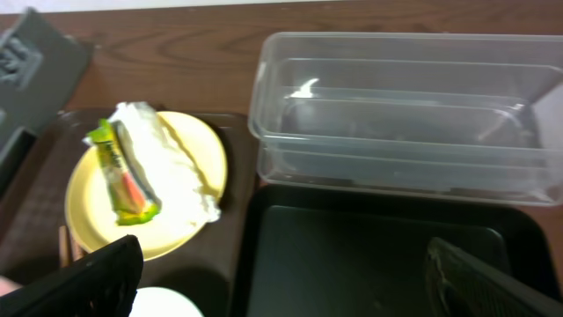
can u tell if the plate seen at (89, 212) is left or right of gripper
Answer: Left
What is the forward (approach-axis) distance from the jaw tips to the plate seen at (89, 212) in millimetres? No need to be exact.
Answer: Roughly 199 mm
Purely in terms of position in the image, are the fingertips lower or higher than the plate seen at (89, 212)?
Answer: Lower
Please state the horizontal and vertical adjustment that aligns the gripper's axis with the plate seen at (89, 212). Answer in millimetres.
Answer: 222 mm to the left and 124 mm down
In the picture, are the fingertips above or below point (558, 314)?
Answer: Above
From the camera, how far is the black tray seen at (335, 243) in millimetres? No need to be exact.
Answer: Roughly 298 mm
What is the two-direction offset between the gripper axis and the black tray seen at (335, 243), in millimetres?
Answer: 58 mm to the right and 134 mm down
